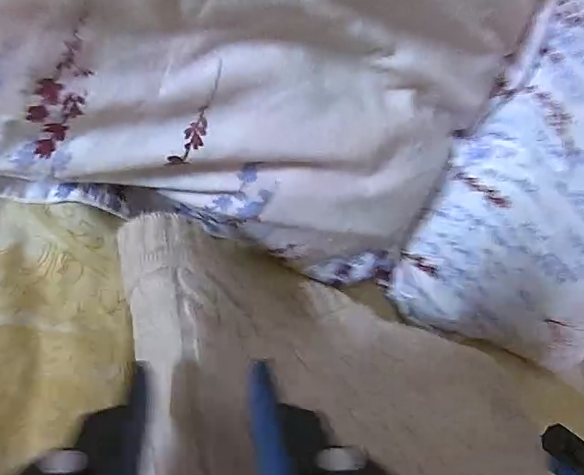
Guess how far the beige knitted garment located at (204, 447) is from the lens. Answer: 117 mm
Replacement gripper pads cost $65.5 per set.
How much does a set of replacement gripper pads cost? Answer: A set of replacement gripper pads costs $65.5.
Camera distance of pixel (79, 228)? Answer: 186 mm
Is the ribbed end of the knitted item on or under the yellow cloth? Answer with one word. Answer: On
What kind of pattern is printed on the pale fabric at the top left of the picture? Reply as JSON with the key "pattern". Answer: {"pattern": "floral"}
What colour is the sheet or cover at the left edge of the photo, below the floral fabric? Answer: It is yellow.
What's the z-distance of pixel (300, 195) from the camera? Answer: 214 mm
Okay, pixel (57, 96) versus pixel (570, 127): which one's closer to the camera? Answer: pixel (57, 96)
